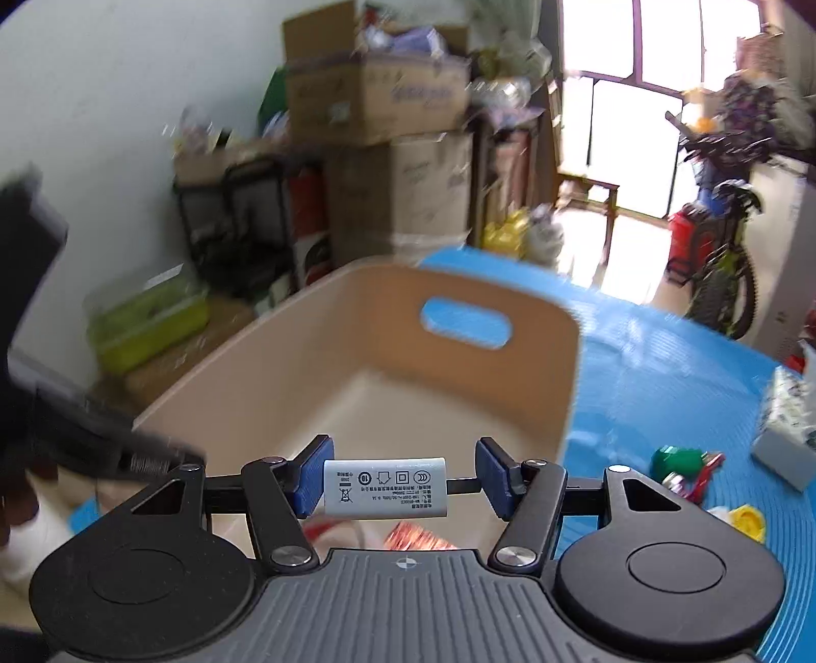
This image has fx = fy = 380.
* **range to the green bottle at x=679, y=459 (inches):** 10.1
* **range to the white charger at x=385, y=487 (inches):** 4.6
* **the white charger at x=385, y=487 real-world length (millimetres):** 40
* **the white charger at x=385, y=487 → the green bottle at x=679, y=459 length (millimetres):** 280
